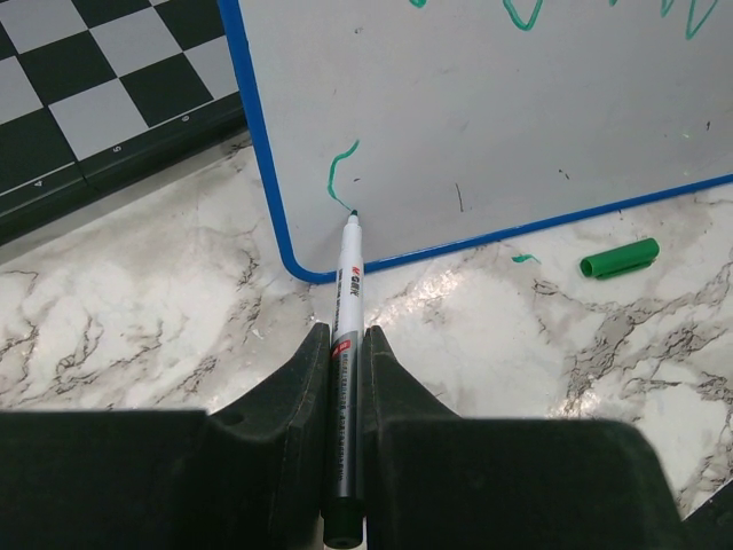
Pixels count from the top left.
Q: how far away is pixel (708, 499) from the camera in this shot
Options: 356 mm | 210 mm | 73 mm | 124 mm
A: 210 mm
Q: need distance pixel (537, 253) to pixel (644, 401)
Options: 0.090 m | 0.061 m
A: 0.090 m
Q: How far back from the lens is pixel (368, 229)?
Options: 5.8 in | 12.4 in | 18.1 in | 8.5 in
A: 8.5 in
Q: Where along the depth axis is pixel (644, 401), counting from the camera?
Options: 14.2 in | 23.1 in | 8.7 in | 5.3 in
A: 8.7 in
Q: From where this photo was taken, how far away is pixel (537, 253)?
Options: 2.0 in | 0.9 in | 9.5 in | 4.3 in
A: 9.5 in
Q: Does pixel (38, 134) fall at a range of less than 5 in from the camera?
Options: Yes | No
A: No
